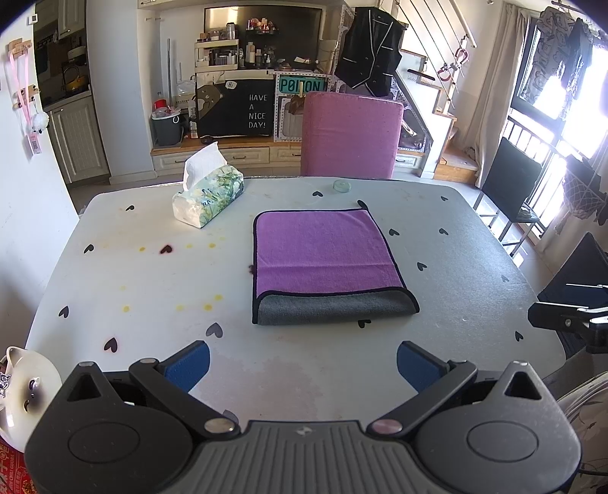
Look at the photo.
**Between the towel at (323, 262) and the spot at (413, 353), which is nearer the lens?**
the spot at (413, 353)

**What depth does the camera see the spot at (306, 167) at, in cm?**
200.5 cm

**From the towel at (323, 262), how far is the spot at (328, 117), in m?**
1.600 m

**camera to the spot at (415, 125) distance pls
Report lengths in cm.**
207.4 cm

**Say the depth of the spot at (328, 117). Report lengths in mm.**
1739 mm

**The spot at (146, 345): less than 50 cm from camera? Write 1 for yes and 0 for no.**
1

